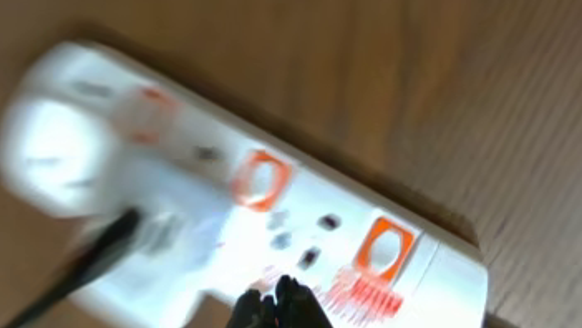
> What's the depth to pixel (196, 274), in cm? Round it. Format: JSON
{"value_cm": 19}
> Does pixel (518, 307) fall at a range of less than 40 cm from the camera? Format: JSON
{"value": true}
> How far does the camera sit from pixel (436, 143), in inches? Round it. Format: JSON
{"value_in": 8}
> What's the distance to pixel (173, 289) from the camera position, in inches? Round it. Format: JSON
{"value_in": 7}
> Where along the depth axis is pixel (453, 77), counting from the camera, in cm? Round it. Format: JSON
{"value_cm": 21}
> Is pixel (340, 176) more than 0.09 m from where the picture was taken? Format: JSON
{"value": true}
